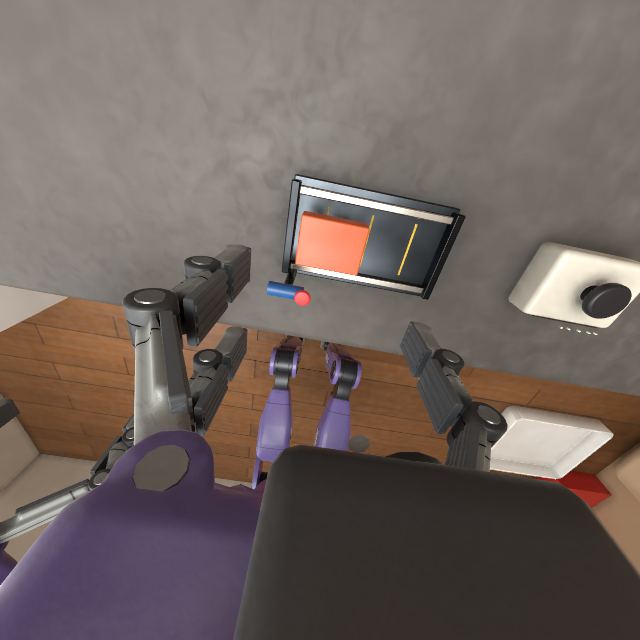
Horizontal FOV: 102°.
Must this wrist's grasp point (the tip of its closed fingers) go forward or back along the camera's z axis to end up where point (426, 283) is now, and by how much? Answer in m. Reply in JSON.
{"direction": "forward", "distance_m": 0.222}

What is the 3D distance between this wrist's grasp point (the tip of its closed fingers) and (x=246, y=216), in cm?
28.3

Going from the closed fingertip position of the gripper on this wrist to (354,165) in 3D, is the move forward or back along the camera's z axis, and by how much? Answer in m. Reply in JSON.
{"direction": "forward", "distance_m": 0.175}

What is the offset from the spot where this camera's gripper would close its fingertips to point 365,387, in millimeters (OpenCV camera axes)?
(267, 397, 1388)

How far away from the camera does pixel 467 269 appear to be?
0.392 metres

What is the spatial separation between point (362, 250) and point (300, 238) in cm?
7.5

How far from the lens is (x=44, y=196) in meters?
0.363

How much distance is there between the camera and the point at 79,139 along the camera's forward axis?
0.326 m

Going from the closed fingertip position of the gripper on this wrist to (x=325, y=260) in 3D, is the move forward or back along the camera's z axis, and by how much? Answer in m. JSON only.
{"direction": "forward", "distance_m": 0.164}

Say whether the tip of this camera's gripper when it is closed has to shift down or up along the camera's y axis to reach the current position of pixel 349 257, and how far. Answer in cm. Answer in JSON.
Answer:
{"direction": "up", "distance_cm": 8.2}

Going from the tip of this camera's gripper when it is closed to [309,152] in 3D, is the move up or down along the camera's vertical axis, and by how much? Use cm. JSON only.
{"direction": "up", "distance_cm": 21.6}

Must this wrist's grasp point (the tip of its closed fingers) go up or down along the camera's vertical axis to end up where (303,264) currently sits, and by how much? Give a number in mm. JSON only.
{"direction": "up", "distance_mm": 75}

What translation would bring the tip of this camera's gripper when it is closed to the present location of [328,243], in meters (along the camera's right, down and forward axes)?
(0.005, -0.097, 0.153)

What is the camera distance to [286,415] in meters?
0.817

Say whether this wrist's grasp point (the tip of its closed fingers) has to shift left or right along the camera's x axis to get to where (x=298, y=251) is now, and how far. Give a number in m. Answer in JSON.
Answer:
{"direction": "left", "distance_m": 0.031}

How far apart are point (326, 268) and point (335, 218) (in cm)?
6.0

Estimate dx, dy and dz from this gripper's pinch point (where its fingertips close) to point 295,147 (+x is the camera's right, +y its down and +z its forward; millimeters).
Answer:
(-35, -220, 167)

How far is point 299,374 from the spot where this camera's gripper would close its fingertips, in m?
1.397

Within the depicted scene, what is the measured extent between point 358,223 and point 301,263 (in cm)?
8.3

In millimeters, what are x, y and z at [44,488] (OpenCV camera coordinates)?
(-1984, 1213, 1862)
